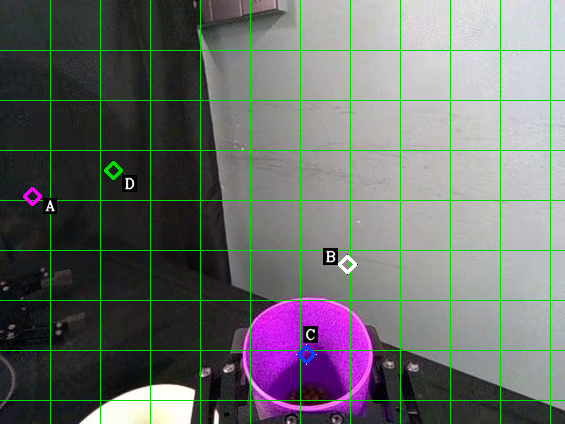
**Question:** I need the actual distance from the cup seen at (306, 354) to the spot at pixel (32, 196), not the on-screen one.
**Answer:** 85.2 cm.

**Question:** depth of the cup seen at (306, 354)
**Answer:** 16.5 cm.

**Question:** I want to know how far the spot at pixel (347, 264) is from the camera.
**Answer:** 83.1 cm.

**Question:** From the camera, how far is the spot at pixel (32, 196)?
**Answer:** 78.2 cm.

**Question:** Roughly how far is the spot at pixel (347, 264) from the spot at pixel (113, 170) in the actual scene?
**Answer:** 62.1 cm.

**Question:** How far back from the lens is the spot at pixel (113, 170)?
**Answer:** 86.3 cm.

